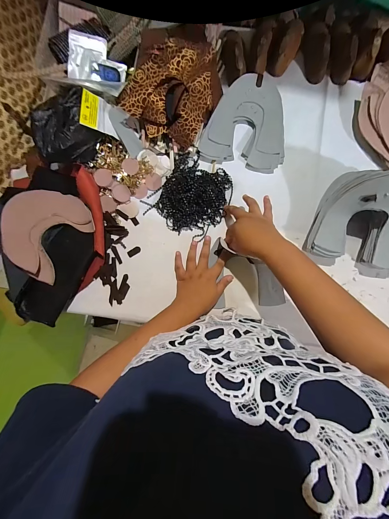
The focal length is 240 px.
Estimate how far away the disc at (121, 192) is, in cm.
48.0
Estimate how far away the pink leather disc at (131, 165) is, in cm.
48.3
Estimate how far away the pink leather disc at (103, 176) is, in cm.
47.3
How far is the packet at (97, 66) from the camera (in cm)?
48.0
